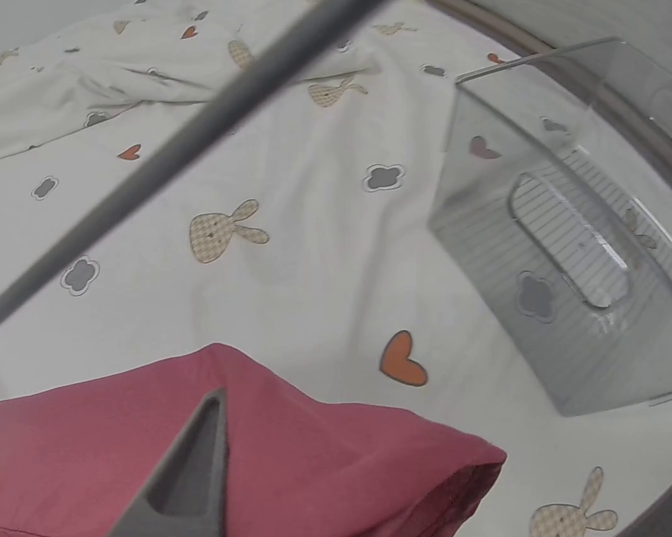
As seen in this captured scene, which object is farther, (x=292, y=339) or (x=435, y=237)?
(x=435, y=237)

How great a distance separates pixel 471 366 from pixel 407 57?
1.573ft

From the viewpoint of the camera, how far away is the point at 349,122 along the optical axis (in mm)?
395

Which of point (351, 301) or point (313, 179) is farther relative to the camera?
point (313, 179)

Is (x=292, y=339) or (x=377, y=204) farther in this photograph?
(x=377, y=204)

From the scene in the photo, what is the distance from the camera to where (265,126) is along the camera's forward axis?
15.32 inches

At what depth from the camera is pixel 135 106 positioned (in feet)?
1.385

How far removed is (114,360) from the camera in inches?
9.32

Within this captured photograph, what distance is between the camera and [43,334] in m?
0.236

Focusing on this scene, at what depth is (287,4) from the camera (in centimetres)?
46.8

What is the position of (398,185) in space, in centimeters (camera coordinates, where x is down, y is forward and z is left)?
(-8.4, 34.6, -6.8)

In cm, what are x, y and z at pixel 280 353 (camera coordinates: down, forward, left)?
(6.6, 25.4, 4.1)

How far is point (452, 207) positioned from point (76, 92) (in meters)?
0.560

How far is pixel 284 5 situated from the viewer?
0.466 meters

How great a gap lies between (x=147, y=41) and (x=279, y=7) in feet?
0.831

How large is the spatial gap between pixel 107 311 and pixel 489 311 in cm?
33.9

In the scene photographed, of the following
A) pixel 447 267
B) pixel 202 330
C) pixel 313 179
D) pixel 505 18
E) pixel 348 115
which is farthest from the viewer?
pixel 505 18

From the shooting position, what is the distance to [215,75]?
38.7 cm

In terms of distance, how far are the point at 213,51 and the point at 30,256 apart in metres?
0.377

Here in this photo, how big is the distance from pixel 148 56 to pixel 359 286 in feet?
1.533

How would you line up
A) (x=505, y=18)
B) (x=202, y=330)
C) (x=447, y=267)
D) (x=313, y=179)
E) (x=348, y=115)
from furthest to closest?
(x=505, y=18) → (x=348, y=115) → (x=313, y=179) → (x=447, y=267) → (x=202, y=330)

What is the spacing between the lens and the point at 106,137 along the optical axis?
1.262ft

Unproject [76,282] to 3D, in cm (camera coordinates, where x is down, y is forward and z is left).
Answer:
(2.2, 26.8, 26.1)
